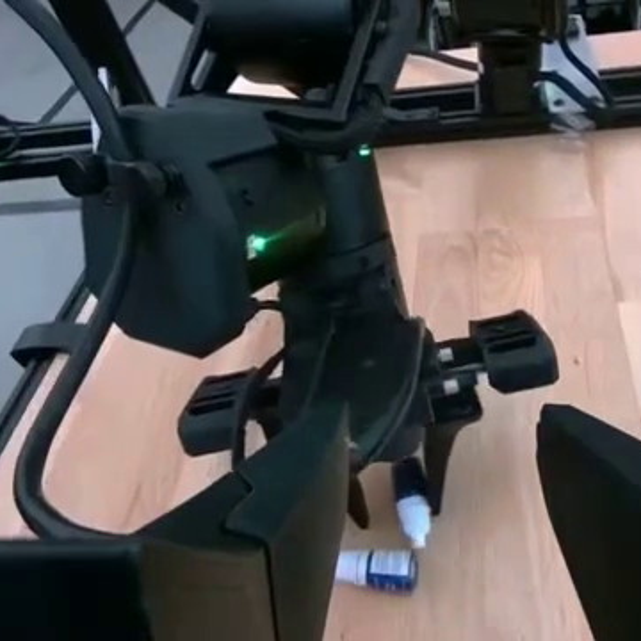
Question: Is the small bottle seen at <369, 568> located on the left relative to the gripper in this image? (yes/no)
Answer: yes

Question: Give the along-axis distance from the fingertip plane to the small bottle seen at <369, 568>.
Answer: Approximately 5.2in.

